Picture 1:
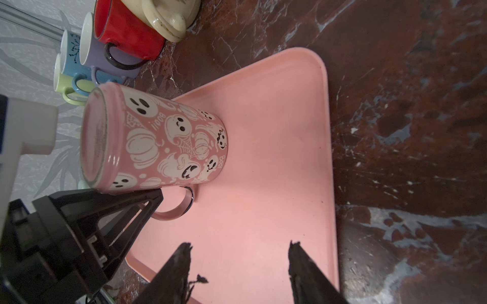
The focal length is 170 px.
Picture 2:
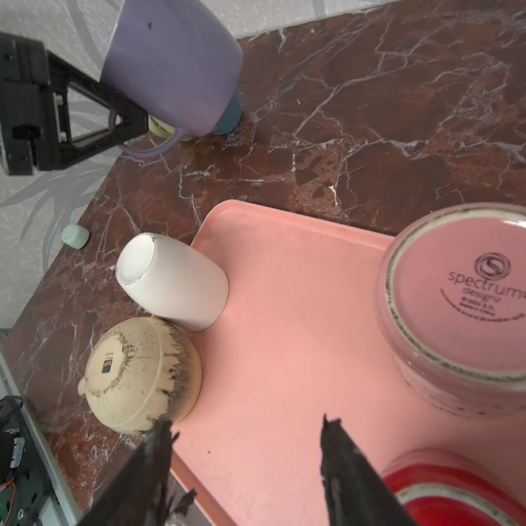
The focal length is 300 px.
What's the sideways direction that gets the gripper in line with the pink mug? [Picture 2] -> right
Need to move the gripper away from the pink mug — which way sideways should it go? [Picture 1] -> right
